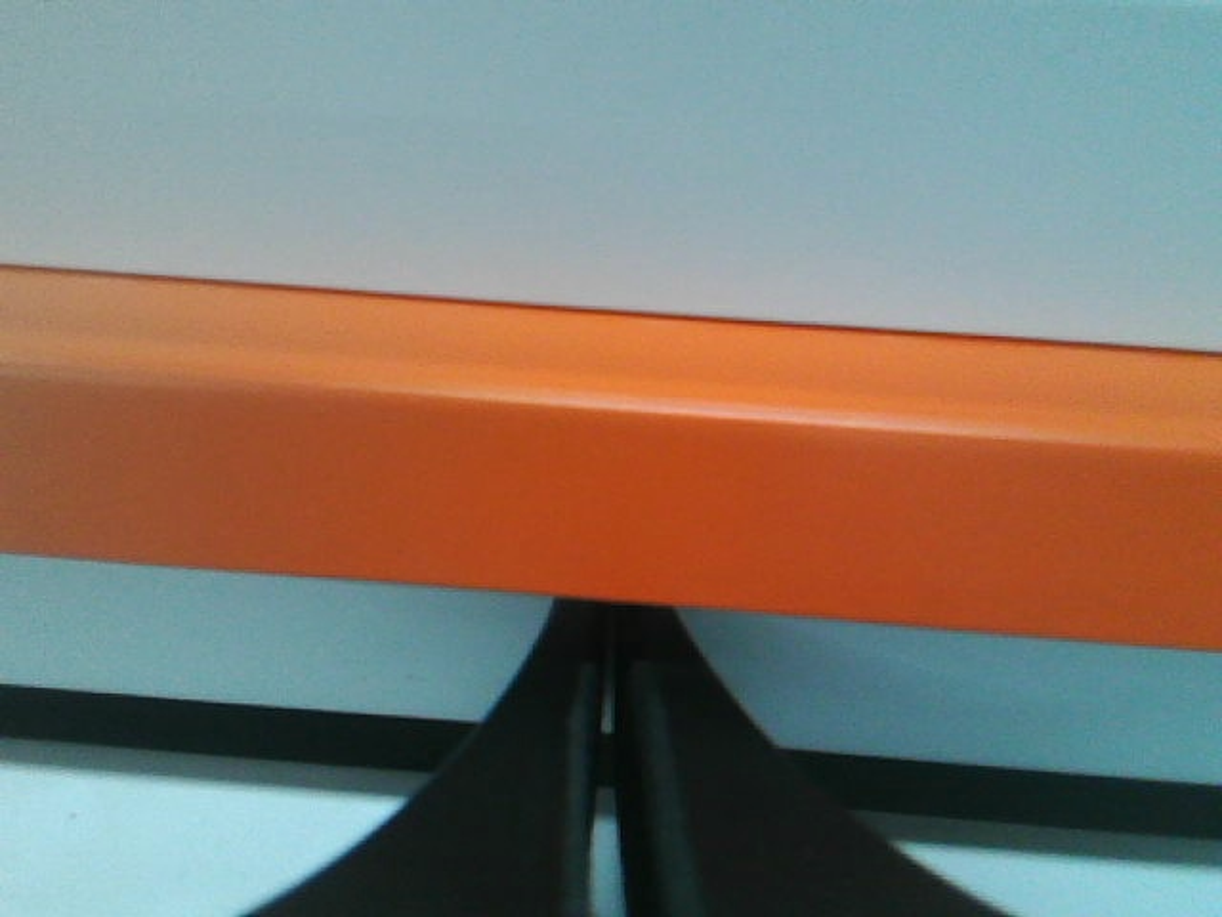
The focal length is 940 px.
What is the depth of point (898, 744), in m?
0.14
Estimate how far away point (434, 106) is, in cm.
8.7
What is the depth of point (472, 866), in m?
0.06
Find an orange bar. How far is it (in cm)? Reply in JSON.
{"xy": [867, 476], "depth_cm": 7.8}
